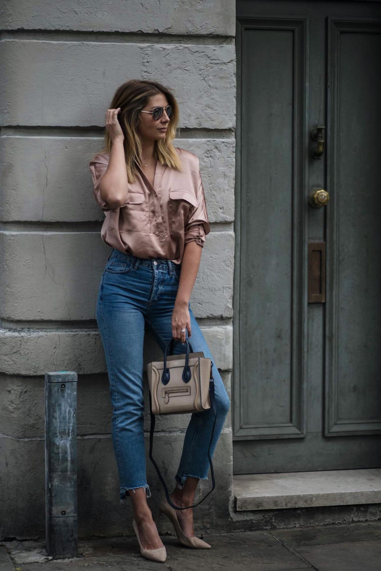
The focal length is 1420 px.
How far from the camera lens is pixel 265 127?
27.8ft

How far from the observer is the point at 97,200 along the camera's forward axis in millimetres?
7086

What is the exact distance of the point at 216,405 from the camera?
7.03m

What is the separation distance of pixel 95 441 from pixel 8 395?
21.0 inches

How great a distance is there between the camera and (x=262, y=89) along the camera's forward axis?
27.7 feet

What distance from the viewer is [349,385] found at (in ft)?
29.1

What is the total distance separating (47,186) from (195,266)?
0.99m

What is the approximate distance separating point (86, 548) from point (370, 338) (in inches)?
99.7

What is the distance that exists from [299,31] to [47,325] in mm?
2399

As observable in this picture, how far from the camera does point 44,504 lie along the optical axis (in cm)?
759

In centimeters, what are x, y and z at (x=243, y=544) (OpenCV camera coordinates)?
(28, 136, 745)

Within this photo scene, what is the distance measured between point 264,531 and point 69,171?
226 centimetres

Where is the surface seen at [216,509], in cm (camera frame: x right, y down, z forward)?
(14, 124, 785)

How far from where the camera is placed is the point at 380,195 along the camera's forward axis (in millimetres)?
8820

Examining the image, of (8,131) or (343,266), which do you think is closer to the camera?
(8,131)

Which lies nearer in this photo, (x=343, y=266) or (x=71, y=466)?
(x=71, y=466)

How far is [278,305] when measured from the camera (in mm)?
8680

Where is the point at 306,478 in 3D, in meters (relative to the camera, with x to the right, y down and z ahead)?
(0.70, 1.16, 8.52)

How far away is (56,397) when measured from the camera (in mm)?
6906

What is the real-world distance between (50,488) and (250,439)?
2.02m
